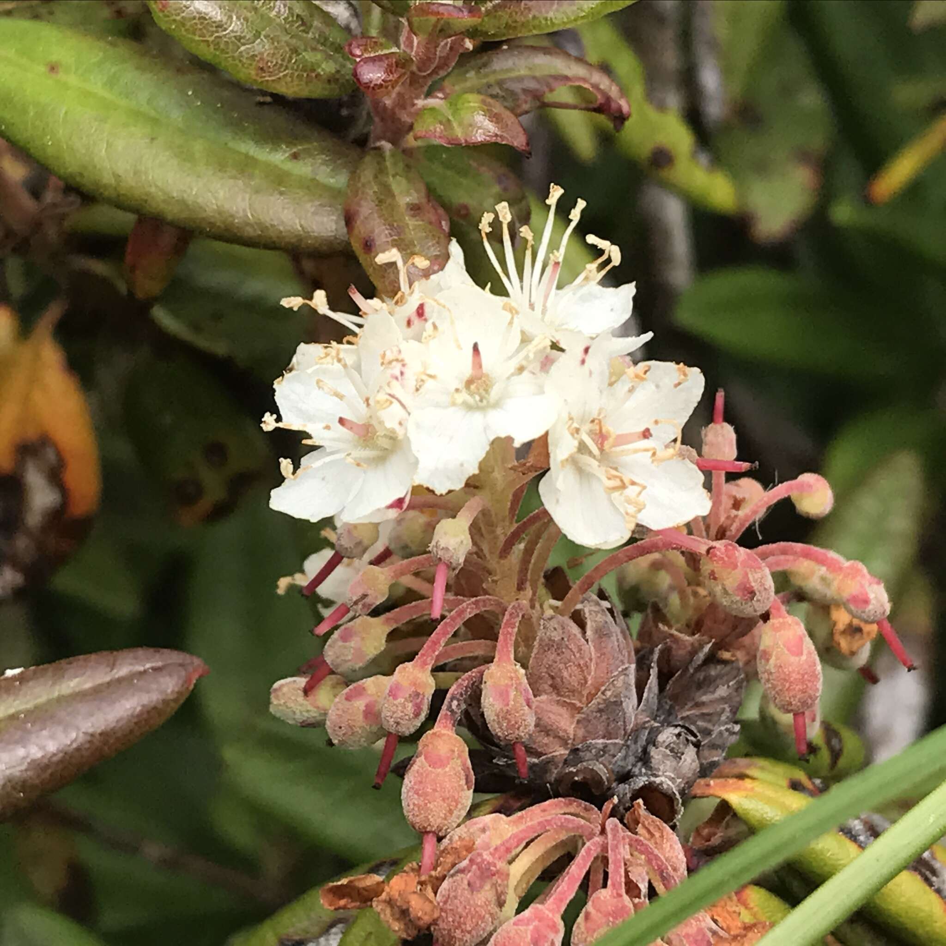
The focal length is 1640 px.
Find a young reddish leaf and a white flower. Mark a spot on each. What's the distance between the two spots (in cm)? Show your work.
Young reddish leaf: pixel (538, 81), depth ≈ 9.1 cm
White flower: pixel (346, 427), depth ≈ 7.8 cm
Offset in the image plane ≈ 2.2 cm
Depth offset = 9.1 - 7.8 = 1.3 cm
Straight-line distance = √(offset in the image plane² + depth offset²) = √(2.2² + 1.3²) = 2.6 cm
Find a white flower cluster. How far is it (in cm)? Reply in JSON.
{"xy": [490, 393], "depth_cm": 7.7}
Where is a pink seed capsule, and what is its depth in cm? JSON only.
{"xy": [438, 783], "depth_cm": 7.3}
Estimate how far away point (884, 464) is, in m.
0.130
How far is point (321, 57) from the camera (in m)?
0.088
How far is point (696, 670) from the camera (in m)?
0.085
